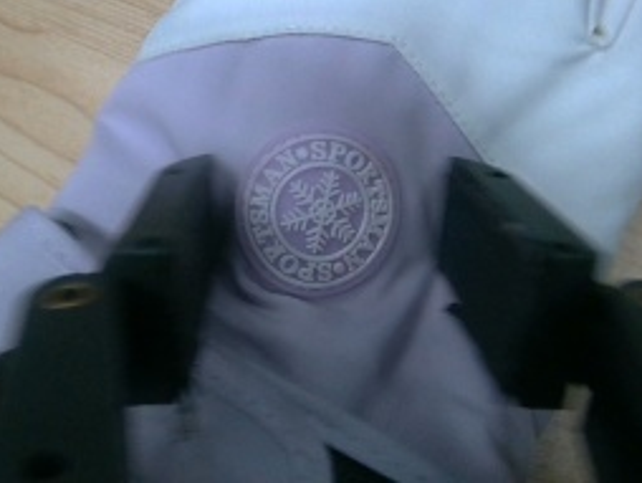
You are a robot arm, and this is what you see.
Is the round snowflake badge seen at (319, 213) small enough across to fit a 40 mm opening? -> yes
